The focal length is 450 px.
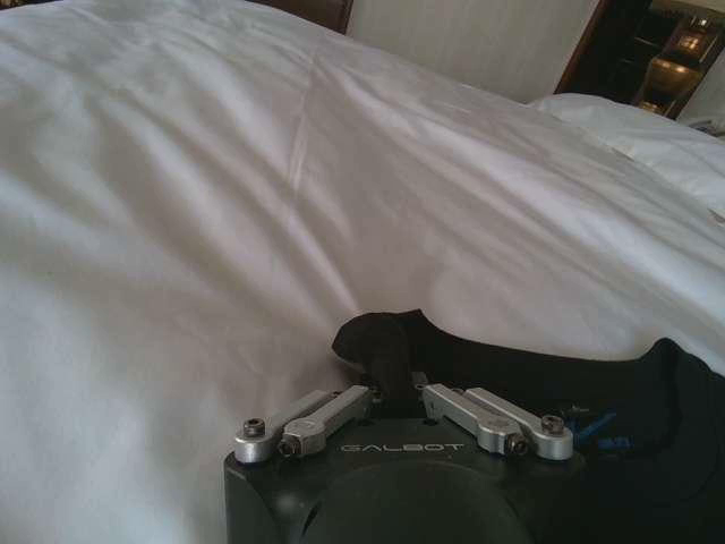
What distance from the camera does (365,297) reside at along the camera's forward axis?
0.786 ft

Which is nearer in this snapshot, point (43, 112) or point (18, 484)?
point (18, 484)

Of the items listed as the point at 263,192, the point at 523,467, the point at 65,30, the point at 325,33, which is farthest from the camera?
the point at 325,33

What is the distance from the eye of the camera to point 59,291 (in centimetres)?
17.7

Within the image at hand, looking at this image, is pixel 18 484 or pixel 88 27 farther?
pixel 88 27

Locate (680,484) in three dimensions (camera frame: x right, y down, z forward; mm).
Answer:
(144, 94, 203)

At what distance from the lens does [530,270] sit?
0.330 metres

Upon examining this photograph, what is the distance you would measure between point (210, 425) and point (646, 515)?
181mm

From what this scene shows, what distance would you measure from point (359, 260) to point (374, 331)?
0.078m

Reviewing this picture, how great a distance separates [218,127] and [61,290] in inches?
9.62

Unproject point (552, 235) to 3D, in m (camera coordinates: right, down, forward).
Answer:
(0.170, -0.039, 0.404)

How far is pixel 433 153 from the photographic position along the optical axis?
51.0cm

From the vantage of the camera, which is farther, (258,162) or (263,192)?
(258,162)

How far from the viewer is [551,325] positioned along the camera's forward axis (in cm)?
28.1

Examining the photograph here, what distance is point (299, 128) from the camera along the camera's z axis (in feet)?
1.386

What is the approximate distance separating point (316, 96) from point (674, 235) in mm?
422

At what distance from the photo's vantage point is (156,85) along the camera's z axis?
0.432 m

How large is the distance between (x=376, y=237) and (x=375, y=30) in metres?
2.962

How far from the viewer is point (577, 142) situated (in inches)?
32.69

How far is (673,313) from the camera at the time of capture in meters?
0.350

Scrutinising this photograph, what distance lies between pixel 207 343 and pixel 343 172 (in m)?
0.230

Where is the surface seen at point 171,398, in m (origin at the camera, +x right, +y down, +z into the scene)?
(-0.068, 0.042, 0.156)

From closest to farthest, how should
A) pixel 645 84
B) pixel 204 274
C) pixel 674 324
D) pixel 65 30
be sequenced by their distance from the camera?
1. pixel 204 274
2. pixel 674 324
3. pixel 65 30
4. pixel 645 84
